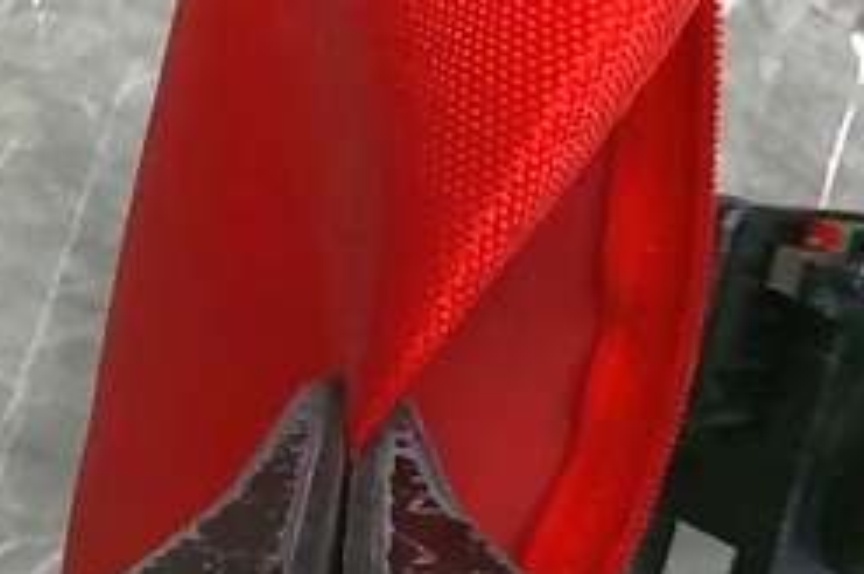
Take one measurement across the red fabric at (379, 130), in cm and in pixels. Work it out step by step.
Actual size ≈ 8.0 cm
Opposite edges: (160, 83), (710, 201)
Apparent size = √((710 − 160)² + (201 − 83)²) = 563 px
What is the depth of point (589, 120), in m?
0.128
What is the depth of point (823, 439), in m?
0.279
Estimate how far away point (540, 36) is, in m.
0.126
